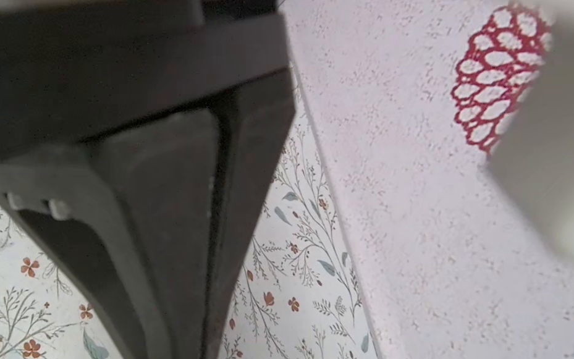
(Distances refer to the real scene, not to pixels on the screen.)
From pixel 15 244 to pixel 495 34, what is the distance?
58.7cm

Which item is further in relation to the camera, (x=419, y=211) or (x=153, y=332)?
(x=419, y=211)

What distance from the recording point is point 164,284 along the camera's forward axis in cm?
7.1

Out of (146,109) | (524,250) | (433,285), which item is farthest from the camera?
(433,285)

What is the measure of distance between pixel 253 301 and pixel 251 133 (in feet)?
1.258

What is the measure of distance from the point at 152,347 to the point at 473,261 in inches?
21.35

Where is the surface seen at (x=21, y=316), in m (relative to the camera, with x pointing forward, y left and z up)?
(0.255, 0.188, -0.091)

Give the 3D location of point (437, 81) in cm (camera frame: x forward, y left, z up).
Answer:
(63.4, -18.7, 11.8)

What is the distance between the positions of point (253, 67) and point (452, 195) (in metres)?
0.560

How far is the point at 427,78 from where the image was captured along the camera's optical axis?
64.2cm

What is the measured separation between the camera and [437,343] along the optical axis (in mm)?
573

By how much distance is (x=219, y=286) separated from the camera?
8.8 cm

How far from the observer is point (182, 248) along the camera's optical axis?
7.2 cm

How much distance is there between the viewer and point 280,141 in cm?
8.8

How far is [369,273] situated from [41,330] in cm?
47.1

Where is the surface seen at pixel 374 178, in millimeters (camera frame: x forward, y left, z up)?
(666, -120, -1)

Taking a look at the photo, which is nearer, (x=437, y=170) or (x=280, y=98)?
(x=280, y=98)

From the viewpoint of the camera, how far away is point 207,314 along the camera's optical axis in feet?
0.291

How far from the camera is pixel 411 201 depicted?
627 millimetres

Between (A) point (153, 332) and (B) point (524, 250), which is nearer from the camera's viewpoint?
(A) point (153, 332)

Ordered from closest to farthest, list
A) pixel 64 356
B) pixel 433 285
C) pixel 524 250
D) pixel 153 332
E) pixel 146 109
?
pixel 146 109
pixel 153 332
pixel 64 356
pixel 524 250
pixel 433 285

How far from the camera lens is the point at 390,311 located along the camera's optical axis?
2.014 feet
